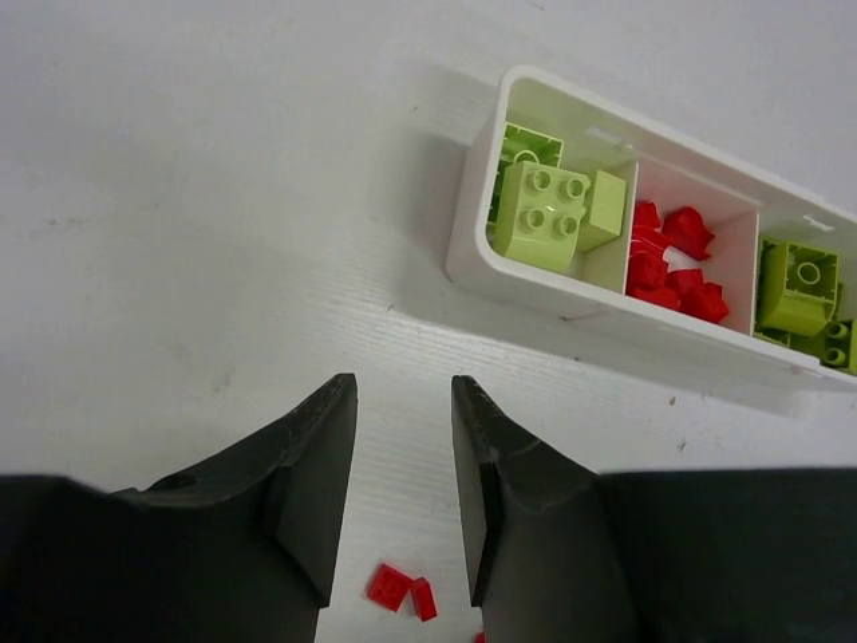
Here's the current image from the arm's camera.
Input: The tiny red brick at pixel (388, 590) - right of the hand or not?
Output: no
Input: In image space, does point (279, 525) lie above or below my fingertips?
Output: below
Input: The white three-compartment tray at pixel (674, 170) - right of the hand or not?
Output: yes
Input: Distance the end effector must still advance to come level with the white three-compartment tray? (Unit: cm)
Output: 16 cm
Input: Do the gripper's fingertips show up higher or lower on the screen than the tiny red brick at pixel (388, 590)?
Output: higher
